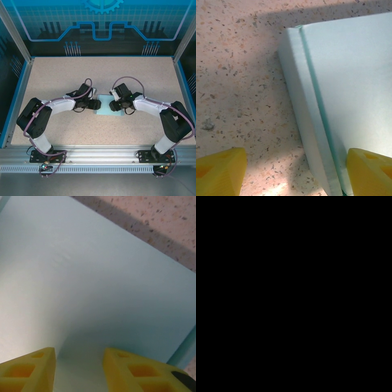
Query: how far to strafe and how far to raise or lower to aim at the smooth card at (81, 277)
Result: Right 0.1 cm, up 3.8 cm
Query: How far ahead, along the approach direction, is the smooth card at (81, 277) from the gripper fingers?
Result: ~2.6 cm
